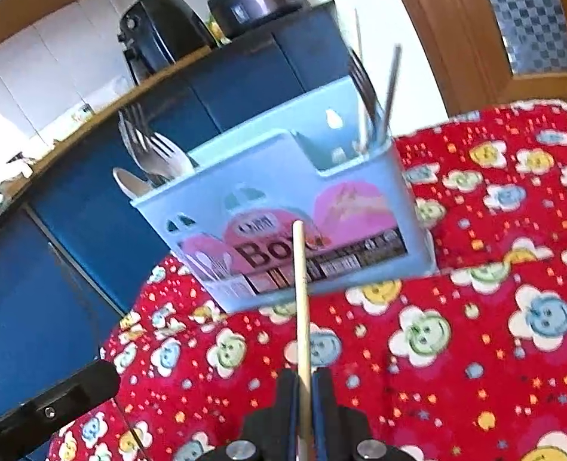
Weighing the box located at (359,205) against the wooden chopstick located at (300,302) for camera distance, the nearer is the wooden chopstick.
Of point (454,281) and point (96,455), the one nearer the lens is point (454,281).
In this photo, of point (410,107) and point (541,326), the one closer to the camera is point (541,326).
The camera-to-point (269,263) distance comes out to 26.6cm.
